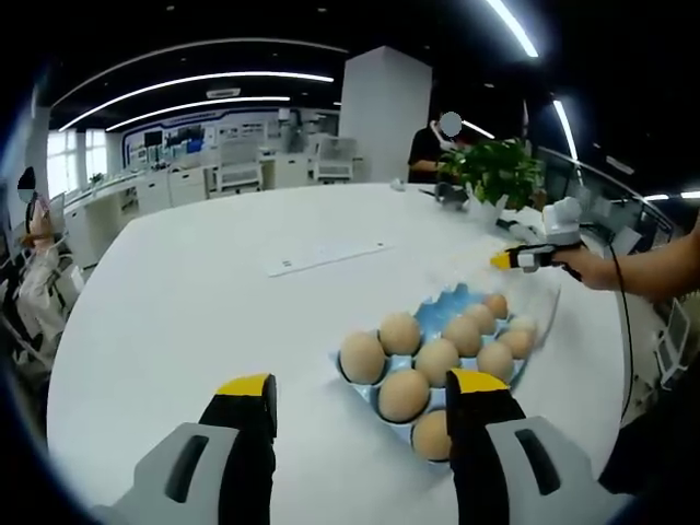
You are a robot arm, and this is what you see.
The spot at pixel (x=299, y=131) lies at roughly 282 centimeters from the camera.
From the lens, the spot at pixel (x=535, y=240) is about 62 centimeters away.
Taking depth into account, the spot at pixel (x=236, y=338) and the spot at pixel (x=253, y=91) are 680 centimeters apart.
For the spot at pixel (x=249, y=219) versus the spot at pixel (x=236, y=338), closer to the camera is the spot at pixel (x=236, y=338).
Between the spot at pixel (x=253, y=91) and the spot at pixel (x=412, y=436), the one lying at greater depth is the spot at pixel (x=253, y=91).
From where the picture was taken, the spot at pixel (x=301, y=426) is about 17 centimeters away.
